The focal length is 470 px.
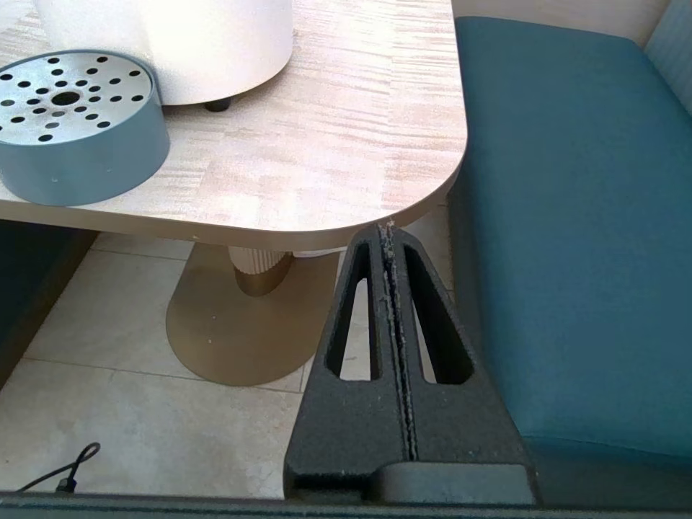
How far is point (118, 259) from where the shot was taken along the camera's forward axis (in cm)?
120.5

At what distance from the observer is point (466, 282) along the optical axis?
0.845m

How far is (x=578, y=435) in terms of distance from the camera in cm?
57.0

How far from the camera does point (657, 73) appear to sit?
4.139 ft

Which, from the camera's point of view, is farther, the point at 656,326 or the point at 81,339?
the point at 81,339

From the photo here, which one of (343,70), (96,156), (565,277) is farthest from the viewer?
(565,277)

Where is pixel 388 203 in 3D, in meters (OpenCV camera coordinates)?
(0.030, -0.040, 0.334)

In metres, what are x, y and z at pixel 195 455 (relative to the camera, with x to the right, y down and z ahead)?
(-0.295, 0.384, 0.893)

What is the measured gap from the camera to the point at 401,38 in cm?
52.1

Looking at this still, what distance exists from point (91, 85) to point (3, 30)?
1.011 feet

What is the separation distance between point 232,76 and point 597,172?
2.567ft

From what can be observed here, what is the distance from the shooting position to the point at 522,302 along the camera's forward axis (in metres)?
0.680

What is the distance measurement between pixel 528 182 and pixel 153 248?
942mm

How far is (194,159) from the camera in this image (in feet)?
1.187

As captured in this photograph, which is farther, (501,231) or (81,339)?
(81,339)

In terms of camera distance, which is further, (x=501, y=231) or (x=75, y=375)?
(x=75, y=375)

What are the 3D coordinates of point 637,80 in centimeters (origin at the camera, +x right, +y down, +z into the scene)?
(73.4, -45.1, 117.0)

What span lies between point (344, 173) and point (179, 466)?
770 mm

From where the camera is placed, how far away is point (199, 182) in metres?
0.347

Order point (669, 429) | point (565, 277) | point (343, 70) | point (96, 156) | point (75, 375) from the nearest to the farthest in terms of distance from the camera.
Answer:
point (96, 156), point (343, 70), point (669, 429), point (565, 277), point (75, 375)

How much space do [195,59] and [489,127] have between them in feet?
2.541

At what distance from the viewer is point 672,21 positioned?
1.328 metres
